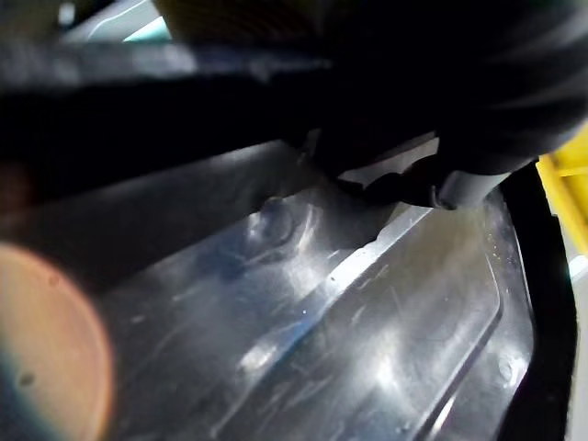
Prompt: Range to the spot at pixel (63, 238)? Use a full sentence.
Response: Measured from the camera, the spot at pixel (63, 238) is 0.066 m away.

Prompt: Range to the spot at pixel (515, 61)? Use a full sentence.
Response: Measured from the camera, the spot at pixel (515, 61) is 0.045 m away.

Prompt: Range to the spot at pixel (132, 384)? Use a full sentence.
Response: Measured from the camera, the spot at pixel (132, 384) is 0.068 m away.

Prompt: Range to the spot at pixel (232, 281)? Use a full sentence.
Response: Measured from the camera, the spot at pixel (232, 281) is 0.082 m away.

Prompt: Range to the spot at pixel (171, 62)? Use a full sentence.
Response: Measured from the camera, the spot at pixel (171, 62) is 0.061 m away.

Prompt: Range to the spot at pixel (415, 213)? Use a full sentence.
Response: Measured from the camera, the spot at pixel (415, 213) is 0.128 m away.

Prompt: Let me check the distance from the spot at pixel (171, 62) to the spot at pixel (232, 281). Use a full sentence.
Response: The Euclidean distance from the spot at pixel (171, 62) to the spot at pixel (232, 281) measures 0.055 m.

